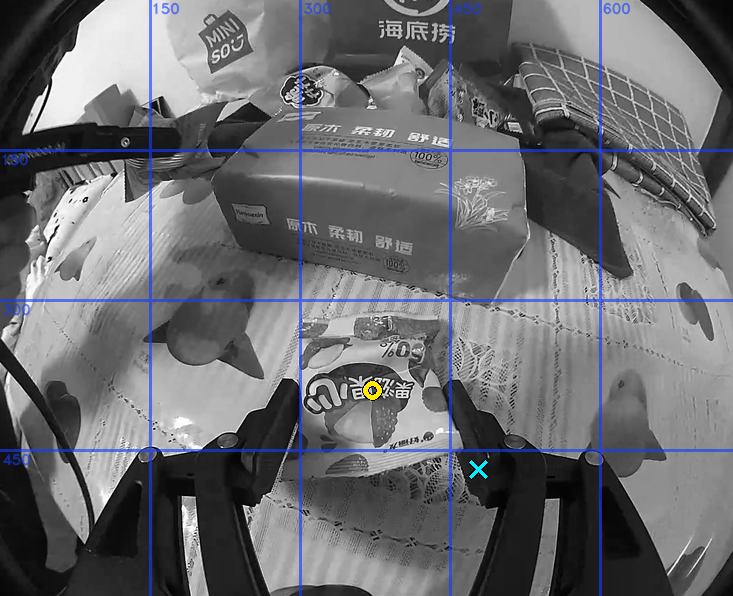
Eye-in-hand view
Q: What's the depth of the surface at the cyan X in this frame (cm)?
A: 6.8
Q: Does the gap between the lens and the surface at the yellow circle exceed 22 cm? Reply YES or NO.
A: NO
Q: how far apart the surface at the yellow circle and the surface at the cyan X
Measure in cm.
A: 4.9
